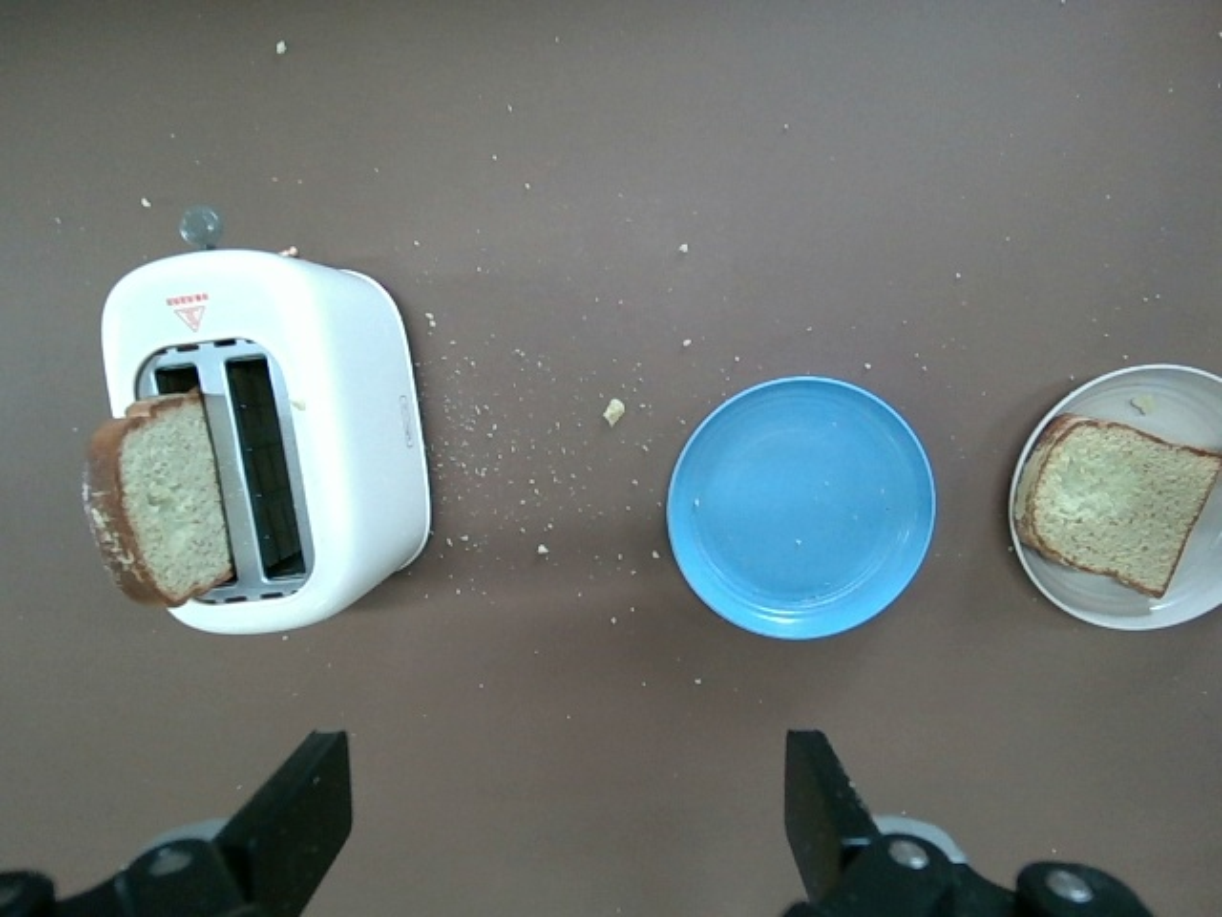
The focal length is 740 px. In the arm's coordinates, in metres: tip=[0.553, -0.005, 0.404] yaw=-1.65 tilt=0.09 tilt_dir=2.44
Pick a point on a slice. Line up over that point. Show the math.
Slice: pixel (149, 491)
Going straight down, the gripper lands at: (632, 460)
Error right in the picture ≈ -0.234 m
Error up in the picture ≈ 0.021 m (measured in the arm's xy plane; from this camera angle, the point appears below the landing spot)
Picture right, in the arm's axes = (cos(yaw), sin(yaw)) = (cos(-1.65), sin(-1.65)) = (-0.079, -0.997)
Picture up, in the arm's axes = (-sin(yaw), cos(yaw)) = (0.997, -0.079)
Move = error right · picture right + error up · picture up = -0.234 · (-0.079, -0.997) + 0.021 · (0.997, -0.079) = (0.039, 0.232) m
Target = tip + move = (0.553, -0.005) + (0.039, 0.232) = (0.592, 0.227) m
Distance to move = √(0.039² + 0.232²) = 0.235 m
Lined up already (within 0.02 m)? 0.235 ≥ 0.02, so no
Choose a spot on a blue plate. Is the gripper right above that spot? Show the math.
Blue plate: pixel (799, 507)
Going straight down, the gripper lands at: (632, 460)
Error right in the picture ≈ 0.126 m
Error up in the picture ≈ -0.036 m
Picture right, in the arm's axes = (cos(yaw), sin(yaw)) = (cos(-1.65), sin(-1.65)) = (-0.079, -0.997)
Picture up, in the arm's axes = (-sin(yaw), cos(yaw)) = (0.997, -0.079)
Move = error right · picture right + error up · picture up = 0.126 · (-0.079, -0.997) + (-0.036) · (0.997, -0.079) = (-0.046, -0.123) m
Target = tip + move = (0.553, -0.005) + (-0.046, -0.123) = (0.507, -0.128) m
Distance to move = √((-0.046)² + (-0.123)²) = 0.131 m
Lined up (within 0.02 m)? 0.131 ≥ 0.02, so no
